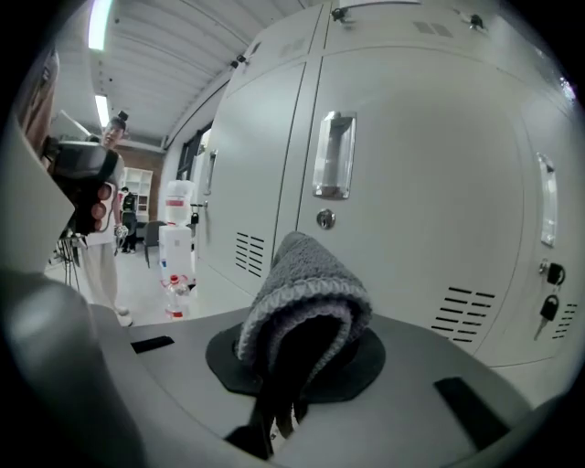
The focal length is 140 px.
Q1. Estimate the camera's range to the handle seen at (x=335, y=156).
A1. It's 13.8cm away.

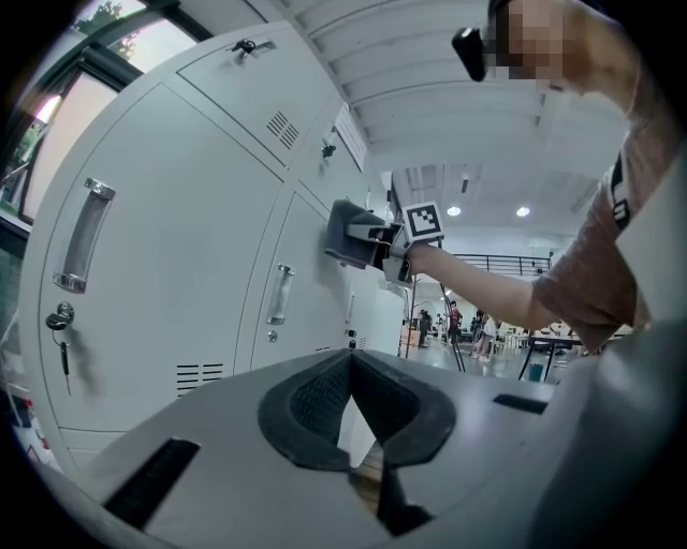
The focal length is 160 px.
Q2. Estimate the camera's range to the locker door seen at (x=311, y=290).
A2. It's 36.1cm away.

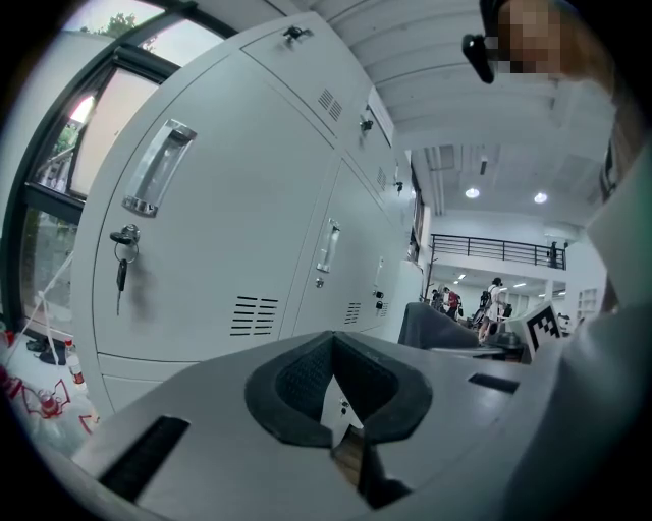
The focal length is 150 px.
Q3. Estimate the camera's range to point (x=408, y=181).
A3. It's 74.3cm away.

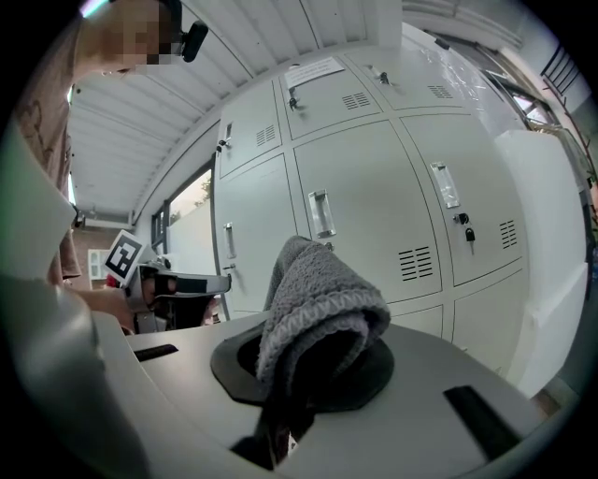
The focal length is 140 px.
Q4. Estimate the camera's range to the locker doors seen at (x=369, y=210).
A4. It's 27.5cm away.

